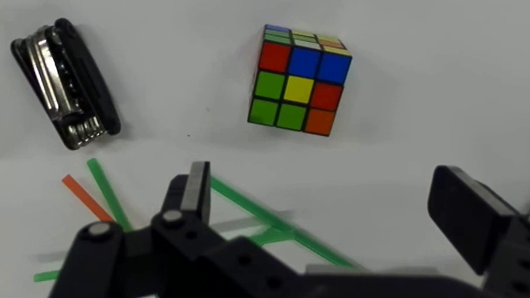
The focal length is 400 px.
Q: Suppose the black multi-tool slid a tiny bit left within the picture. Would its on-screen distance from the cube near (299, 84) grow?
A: yes
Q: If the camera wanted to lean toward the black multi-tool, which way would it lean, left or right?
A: left
